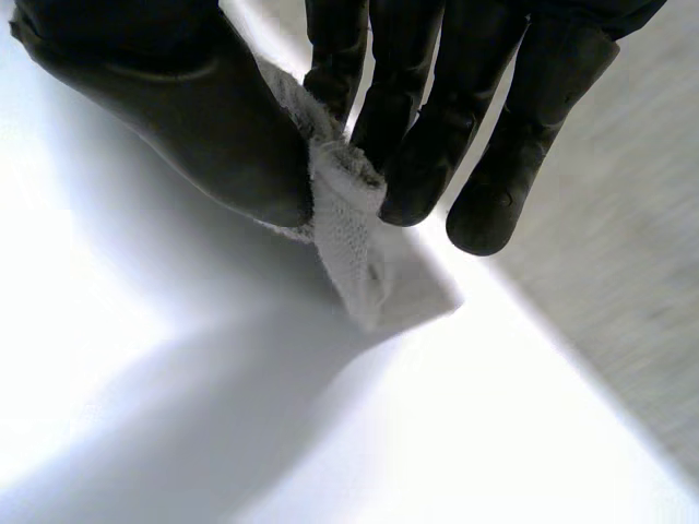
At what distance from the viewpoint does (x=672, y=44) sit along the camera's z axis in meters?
0.423

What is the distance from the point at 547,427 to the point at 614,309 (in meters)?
0.168

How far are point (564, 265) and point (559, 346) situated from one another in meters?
0.102

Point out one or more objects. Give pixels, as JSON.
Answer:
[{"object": "towel", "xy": [350, 229]}]

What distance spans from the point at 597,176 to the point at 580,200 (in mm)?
32

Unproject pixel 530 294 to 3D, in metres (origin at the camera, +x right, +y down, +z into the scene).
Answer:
(0.238, 0.046, 0.552)

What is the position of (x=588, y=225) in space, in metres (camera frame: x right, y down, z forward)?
(0.283, -0.038, 0.498)

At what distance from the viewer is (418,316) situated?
0.444m

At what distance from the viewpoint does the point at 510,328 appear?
19.93 inches

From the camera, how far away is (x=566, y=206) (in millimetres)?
508

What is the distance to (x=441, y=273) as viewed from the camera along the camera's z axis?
1.647 ft

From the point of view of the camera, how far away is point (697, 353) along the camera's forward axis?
18.23 inches

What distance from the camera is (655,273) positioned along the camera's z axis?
18.48 inches

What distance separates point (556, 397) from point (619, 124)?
306 mm

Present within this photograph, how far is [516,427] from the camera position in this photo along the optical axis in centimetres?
42.0
